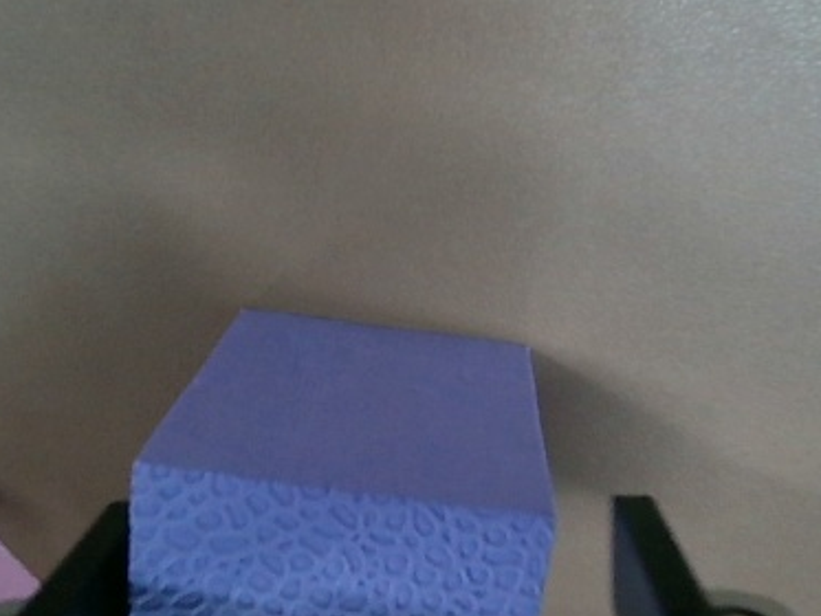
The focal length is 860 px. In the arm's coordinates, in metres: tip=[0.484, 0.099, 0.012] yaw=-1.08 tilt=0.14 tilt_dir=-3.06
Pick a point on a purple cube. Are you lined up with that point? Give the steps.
Purple cube: pixel (348, 529)
Spot straight below the gripper: (382, 520)
Gap right in the image: about -0.001 m
Gap up in the image: about 0.024 m
Image right, in the arm's axes = (cos(yaw), sin(yaw)) = (cos(-1.08), sin(-1.08)) = (0.471, -0.882)
Image up, in the arm's axes = (-sin(yaw), cos(yaw)) = (0.882, 0.471)
Move = gap right * image right + gap up * image up = -0.001 * (0.471, -0.882) + 0.024 * (0.882, 0.471) = (0.021, 0.012) m
Goal = tip + move = (0.484, 0.099) + (0.021, 0.012) = (0.505, 0.111) m
Distance to move = sqrt(0.021^2 + 0.012^2) = 0.024 m
Lined up (within 0.02 m)? 0.024 >= 0.02, so no
